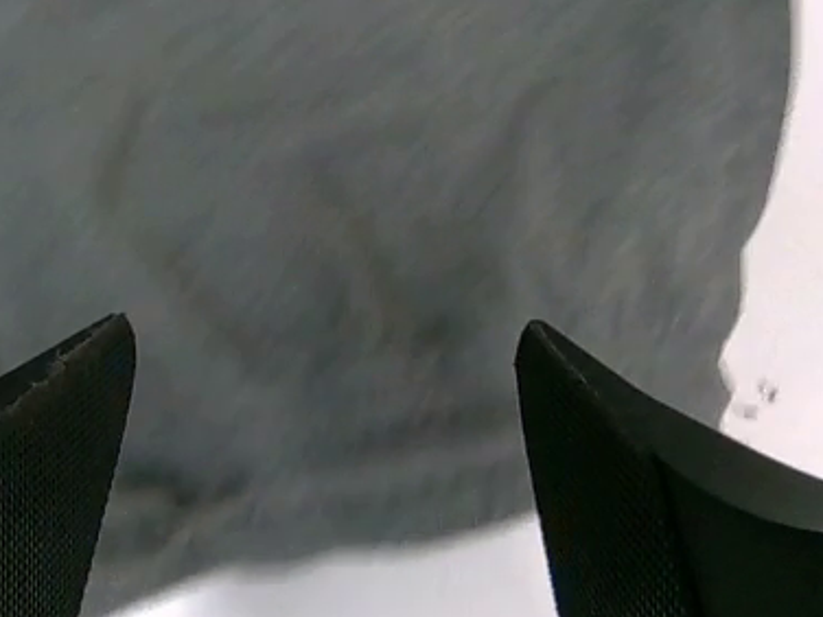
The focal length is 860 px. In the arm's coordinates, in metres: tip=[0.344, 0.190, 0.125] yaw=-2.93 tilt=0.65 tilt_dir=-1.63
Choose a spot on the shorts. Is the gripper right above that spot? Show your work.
Shorts: pixel (252, 38)
Spot straight below the gripper: (262, 200)
Gap right in the picture ≈ -0.002 m
Gap up in the picture ≈ 0.047 m
Picture right, in the arm's axes = (cos(yaw), sin(yaw)) = (cos(-2.93), sin(-2.93)) = (-0.978, -0.210)
Picture up, in the arm's axes = (-sin(yaw), cos(yaw)) = (0.210, -0.978)
Move = gap right × picture right + gap up × picture up = -0.002 × (-0.978, -0.210) + 0.047 × (0.210, -0.978) = (0.012, -0.046) m
Target = tip + move = (0.344, 0.190) + (0.012, -0.046) = (0.356, 0.144) m
Distance to move = √(0.012² + (-0.046)²) = 0.048 m
Lined up (within 0.02 m)? 0.048 ≥ 0.02, so no
